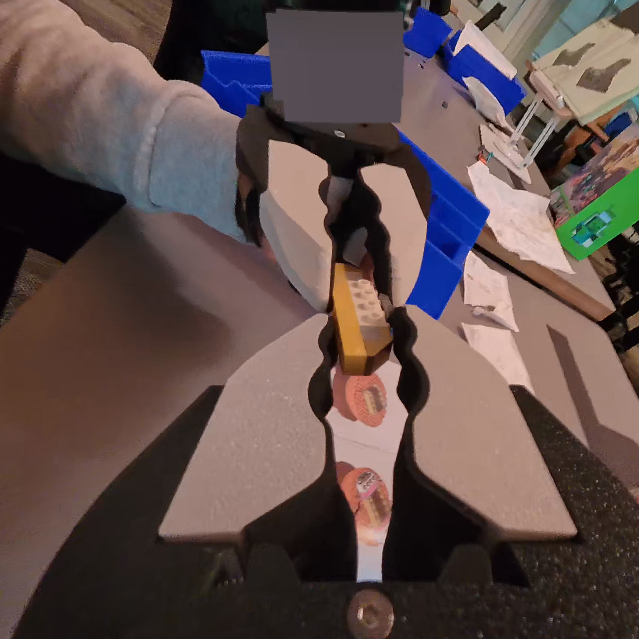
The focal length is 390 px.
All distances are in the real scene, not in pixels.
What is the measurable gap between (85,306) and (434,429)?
0.895 feet

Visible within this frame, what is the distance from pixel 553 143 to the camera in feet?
12.505

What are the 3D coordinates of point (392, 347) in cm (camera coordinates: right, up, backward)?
(2.5, -1.0, -12.5)

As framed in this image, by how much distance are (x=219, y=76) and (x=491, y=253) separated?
1.626ft

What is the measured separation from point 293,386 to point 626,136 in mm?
972

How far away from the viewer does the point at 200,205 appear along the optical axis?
26.7cm

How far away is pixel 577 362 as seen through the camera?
563 millimetres

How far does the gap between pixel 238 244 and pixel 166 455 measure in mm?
324

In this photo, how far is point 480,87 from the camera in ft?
3.867

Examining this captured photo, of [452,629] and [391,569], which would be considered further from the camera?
[391,569]

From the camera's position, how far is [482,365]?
0.310ft

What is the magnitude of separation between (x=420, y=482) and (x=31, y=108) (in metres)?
0.318

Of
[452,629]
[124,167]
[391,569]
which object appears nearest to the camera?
[452,629]

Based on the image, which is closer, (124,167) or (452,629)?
(452,629)

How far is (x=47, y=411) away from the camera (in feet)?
0.770

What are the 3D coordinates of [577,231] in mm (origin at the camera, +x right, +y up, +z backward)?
(521, 174, -727)

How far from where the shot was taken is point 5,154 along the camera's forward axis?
0.309m

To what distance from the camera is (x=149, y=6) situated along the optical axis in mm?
2298

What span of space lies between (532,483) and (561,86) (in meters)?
1.110

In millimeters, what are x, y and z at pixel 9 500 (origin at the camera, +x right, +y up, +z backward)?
(-145, -88, -203)

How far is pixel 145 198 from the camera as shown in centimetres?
28.1

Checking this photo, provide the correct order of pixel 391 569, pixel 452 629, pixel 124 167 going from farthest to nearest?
pixel 124 167 → pixel 391 569 → pixel 452 629
